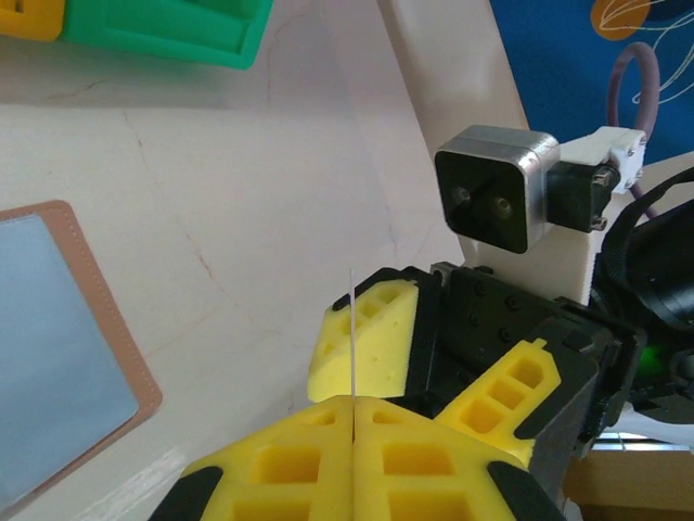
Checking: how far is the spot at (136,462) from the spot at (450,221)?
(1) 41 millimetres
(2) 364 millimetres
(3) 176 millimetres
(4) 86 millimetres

(3) 176 millimetres

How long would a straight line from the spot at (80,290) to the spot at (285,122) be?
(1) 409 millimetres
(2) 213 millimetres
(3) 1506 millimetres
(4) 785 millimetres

(2) 213 millimetres

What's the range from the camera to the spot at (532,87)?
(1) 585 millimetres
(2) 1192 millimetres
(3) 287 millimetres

(1) 585 millimetres

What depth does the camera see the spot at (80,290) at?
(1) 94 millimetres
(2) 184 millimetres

(2) 184 millimetres

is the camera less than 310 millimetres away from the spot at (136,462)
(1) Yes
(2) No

(1) Yes

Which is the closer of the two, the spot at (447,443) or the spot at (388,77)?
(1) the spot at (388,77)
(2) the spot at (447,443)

(2) the spot at (447,443)

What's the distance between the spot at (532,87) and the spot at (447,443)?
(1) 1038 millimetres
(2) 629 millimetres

(2) 629 millimetres

